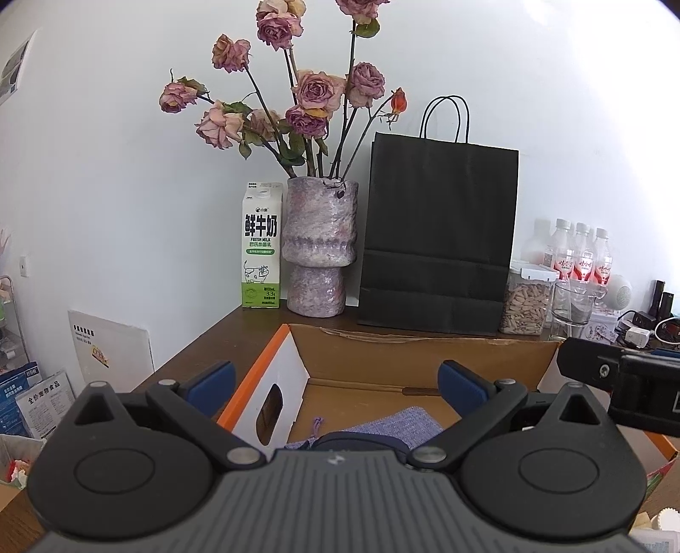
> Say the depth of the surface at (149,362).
I'd say 78.5 cm.
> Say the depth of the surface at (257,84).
I'd say 57.0 cm.
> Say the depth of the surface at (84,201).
I'd say 70.0 cm.
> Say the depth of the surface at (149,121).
I'd say 62.0 cm.
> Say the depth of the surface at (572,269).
I'd say 52.2 cm.
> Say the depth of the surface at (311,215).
I'd say 50.3 cm.
